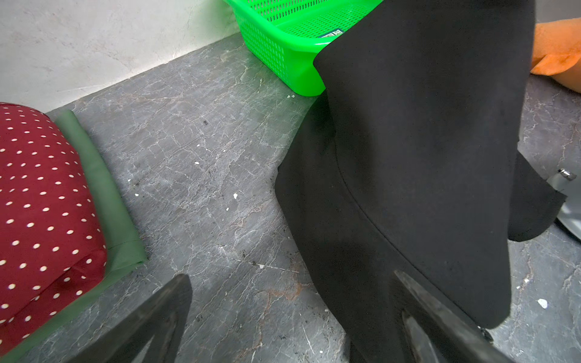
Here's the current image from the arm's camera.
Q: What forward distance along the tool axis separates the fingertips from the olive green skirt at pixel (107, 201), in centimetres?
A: about 11.5 centimetres
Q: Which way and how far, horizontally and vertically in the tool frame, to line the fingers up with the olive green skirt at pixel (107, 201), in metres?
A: left 0.191 metres, down 0.032 metres
